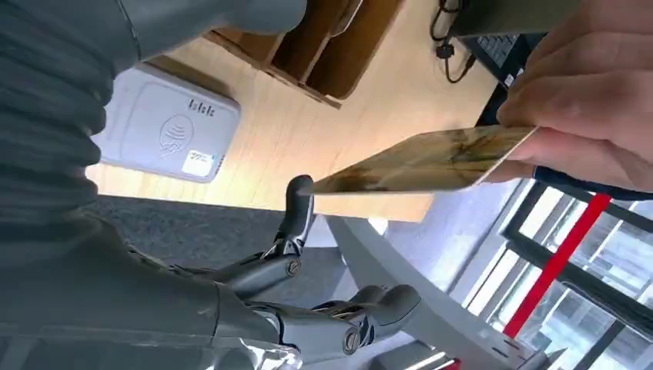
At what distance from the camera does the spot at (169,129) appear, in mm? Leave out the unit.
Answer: 289
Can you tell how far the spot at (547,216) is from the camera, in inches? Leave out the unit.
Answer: 140.9
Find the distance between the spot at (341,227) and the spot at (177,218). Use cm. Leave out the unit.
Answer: 78.7
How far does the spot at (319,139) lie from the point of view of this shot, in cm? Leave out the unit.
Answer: 43.6
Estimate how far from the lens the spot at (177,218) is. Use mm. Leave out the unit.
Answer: 1329
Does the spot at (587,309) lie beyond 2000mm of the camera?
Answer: Yes
